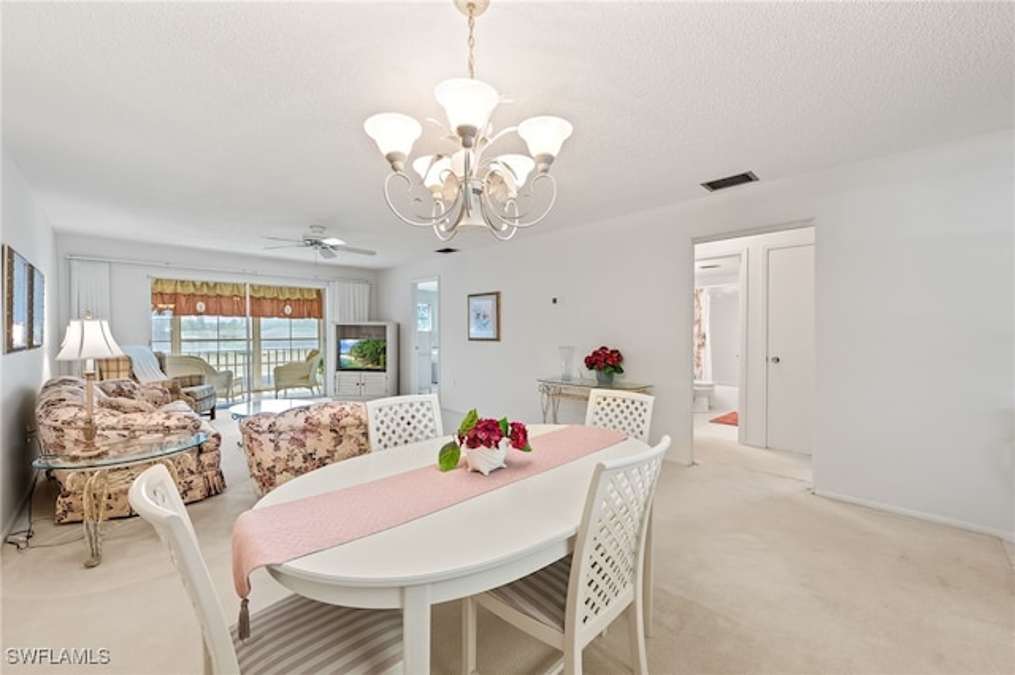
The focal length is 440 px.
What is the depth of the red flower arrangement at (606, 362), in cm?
429.3
